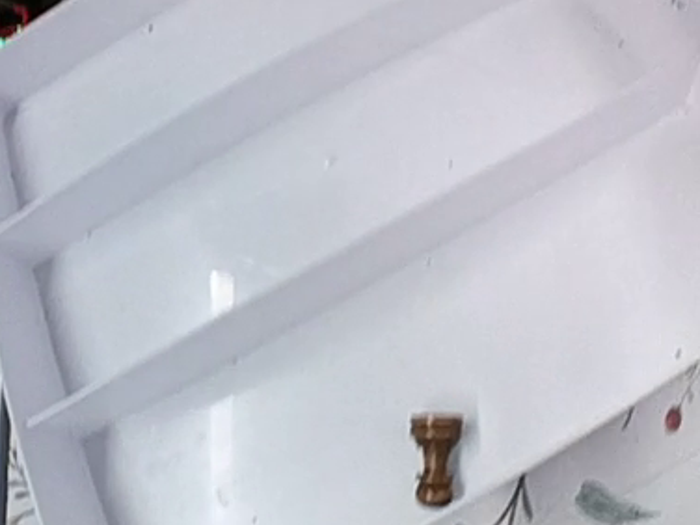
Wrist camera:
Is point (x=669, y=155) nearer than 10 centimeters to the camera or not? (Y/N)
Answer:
N
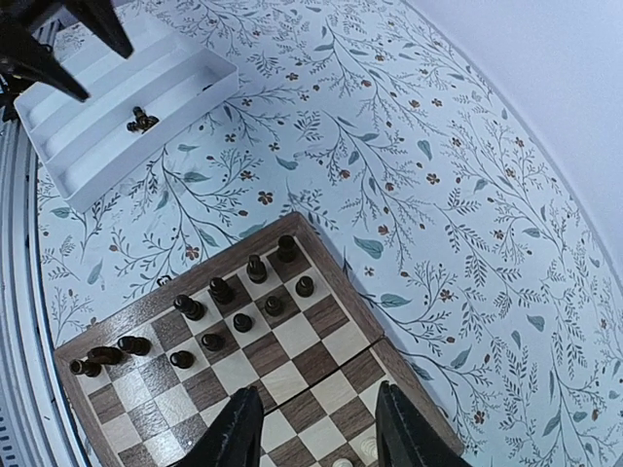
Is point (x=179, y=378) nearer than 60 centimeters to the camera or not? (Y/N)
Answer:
Y
